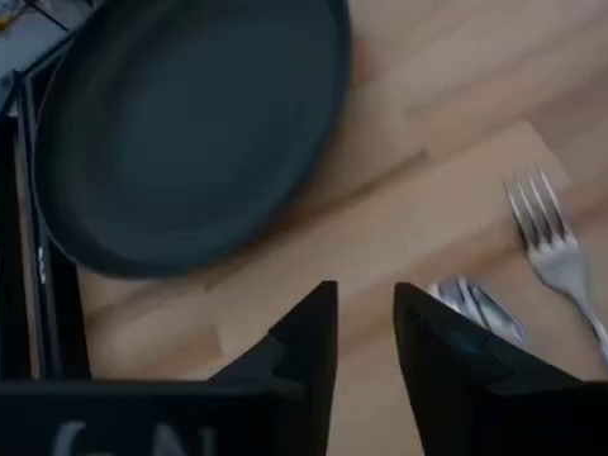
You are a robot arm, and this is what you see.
In the direction the gripper is pointing, how far off is the fork?
Answer:
7.4 centimetres
How far do I need to slide sideways to line up with the fork?
Answer:
9.0 centimetres right
